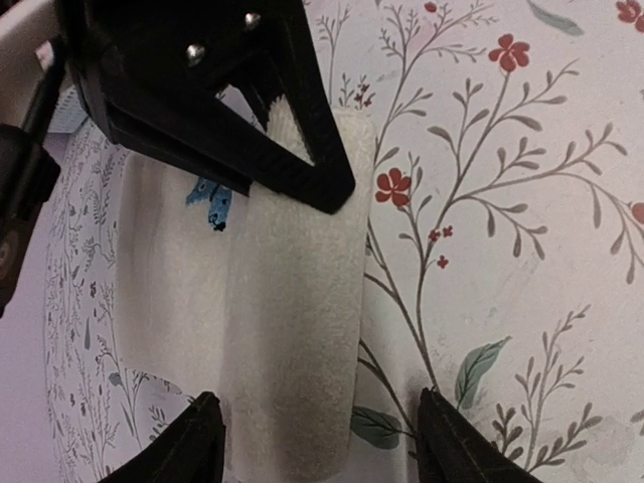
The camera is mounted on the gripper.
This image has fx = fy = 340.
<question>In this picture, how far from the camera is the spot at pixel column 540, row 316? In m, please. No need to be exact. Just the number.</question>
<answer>0.09</answer>
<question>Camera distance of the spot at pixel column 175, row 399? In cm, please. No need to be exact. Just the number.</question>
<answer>17</answer>
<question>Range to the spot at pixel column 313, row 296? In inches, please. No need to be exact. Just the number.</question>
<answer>4</answer>
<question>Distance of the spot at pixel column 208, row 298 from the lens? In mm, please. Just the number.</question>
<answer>157</answer>
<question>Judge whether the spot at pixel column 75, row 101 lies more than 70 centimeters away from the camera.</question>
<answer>no</answer>
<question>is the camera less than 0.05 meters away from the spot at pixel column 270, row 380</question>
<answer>no</answer>
